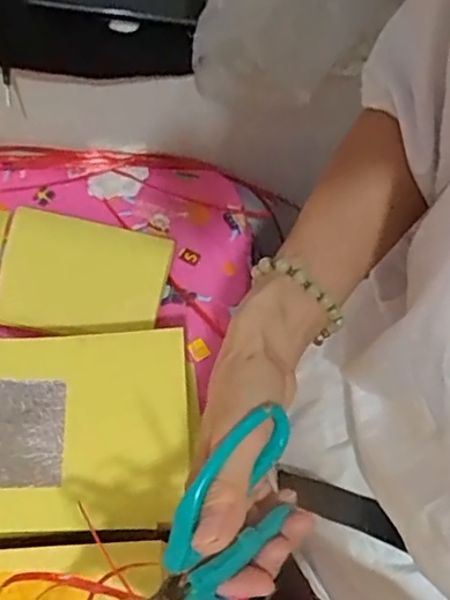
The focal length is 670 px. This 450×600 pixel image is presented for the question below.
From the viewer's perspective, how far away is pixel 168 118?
711mm

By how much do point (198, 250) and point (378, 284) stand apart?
303 millimetres

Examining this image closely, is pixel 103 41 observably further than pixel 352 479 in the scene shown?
Yes

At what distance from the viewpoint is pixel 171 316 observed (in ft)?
2.26

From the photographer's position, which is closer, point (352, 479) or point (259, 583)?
point (259, 583)

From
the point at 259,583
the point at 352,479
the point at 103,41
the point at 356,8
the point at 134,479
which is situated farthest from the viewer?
the point at 103,41

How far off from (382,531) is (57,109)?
51.0 cm

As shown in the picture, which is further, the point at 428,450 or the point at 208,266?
the point at 208,266

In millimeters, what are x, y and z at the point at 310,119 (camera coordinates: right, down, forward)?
(81, -169, 660)

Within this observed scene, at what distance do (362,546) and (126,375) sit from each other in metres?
0.24

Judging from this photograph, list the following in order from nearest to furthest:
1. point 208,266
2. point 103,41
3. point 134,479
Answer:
point 134,479
point 103,41
point 208,266

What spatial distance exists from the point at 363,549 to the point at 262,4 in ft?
1.31

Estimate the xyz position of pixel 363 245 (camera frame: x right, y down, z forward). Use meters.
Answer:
(0.082, -0.031, 0.404)

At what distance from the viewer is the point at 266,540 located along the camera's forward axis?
0.33 meters

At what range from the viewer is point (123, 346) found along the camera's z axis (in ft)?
1.86

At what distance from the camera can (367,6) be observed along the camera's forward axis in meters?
0.58

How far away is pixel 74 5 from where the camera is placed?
2.109 feet

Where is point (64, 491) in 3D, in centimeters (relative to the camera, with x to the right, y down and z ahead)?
(-12.8, 15.2, 51.6)

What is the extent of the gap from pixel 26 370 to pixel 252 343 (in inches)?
11.42

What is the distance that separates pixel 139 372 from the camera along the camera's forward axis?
556 millimetres

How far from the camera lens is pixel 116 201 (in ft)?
2.41

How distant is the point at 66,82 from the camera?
656 millimetres

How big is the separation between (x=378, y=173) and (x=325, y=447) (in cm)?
19.1
